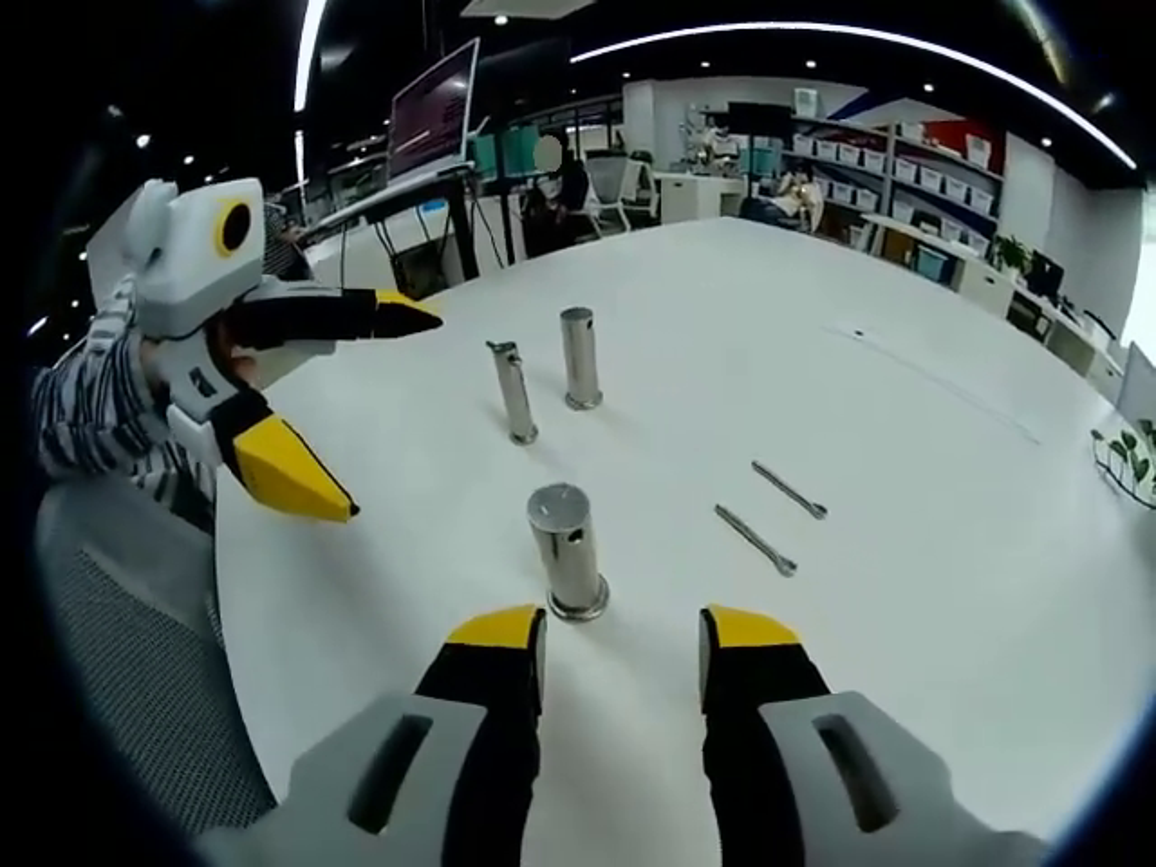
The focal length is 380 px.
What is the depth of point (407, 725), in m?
0.053
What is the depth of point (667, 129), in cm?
400.6
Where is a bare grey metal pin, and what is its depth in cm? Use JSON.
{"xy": [560, 506], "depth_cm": 11.3}
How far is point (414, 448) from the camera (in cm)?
23.4
